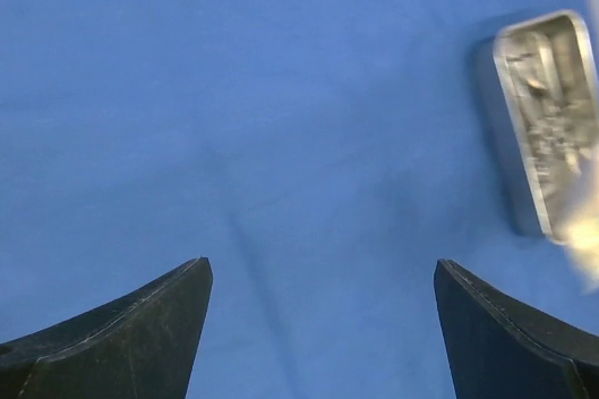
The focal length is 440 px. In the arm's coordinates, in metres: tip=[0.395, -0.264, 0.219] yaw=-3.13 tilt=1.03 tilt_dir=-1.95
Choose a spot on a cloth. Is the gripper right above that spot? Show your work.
Cloth: pixel (253, 102)
Going straight down, the gripper lands at: (186, 248)
Offset right in the picture ≈ 0.047 m
Offset up in the picture ≈ 0.111 m
Picture right, in the arm's axes = (cos(yaw), sin(yaw)) = (cos(-3.13), sin(-3.13)) = (-1.000, -0.012)
Picture up, in the arm's axes = (-sin(yaw), cos(yaw)) = (0.012, -1.000)
Move = offset right × picture right + offset up × picture up = 0.047 × (-1.000, -0.012) + 0.111 × (0.012, -1.000) = (-0.046, -0.112) m
New position = tip + move = (0.395, -0.264) + (-0.046, -0.112) = (0.349, -0.376) m
Length of the move = √((-0.046)² + (-0.112)²) = 0.121 m
Lined up (within 0.02 m)? 0.121 ≥ 0.02, so no
